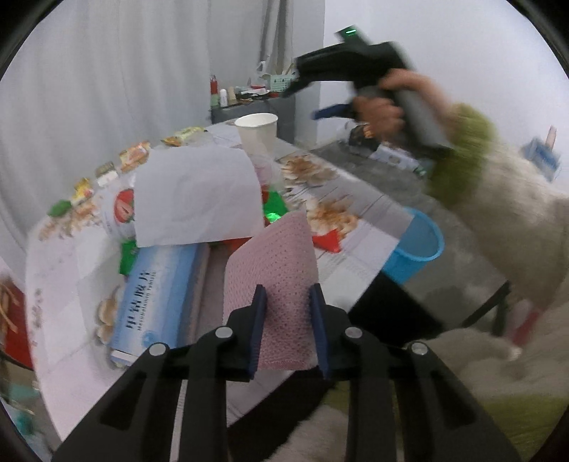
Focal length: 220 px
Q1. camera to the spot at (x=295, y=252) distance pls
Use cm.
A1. 12.7

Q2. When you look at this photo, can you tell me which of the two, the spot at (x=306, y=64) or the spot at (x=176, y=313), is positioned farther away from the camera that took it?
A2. spot at (x=306, y=64)

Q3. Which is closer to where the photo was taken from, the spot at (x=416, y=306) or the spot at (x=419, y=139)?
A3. spot at (x=419, y=139)

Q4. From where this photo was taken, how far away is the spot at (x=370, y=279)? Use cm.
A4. 22.2

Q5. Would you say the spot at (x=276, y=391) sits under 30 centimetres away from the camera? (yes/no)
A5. Yes.

